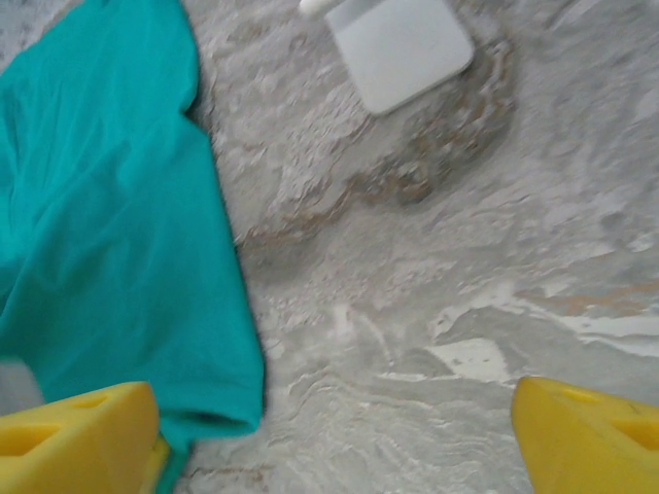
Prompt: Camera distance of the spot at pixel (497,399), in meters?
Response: Depth: 0.180 m.

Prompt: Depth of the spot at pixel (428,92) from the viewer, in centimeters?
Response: Its depth is about 22.8 cm.

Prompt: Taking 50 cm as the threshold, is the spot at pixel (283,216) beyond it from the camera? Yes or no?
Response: no

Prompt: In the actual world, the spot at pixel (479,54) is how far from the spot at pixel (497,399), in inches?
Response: That's roughly 7.1 in.

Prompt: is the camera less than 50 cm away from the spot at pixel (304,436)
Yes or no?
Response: yes

